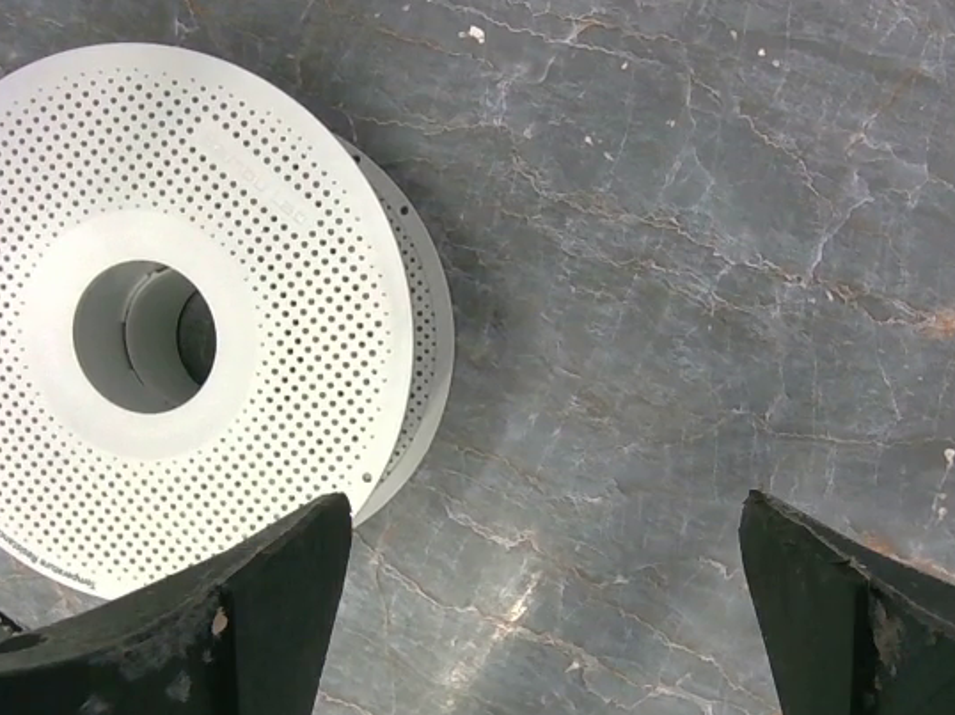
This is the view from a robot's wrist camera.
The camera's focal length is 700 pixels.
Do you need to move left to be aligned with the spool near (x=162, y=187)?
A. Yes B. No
A

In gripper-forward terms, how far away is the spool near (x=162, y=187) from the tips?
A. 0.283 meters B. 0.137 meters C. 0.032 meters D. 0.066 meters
B

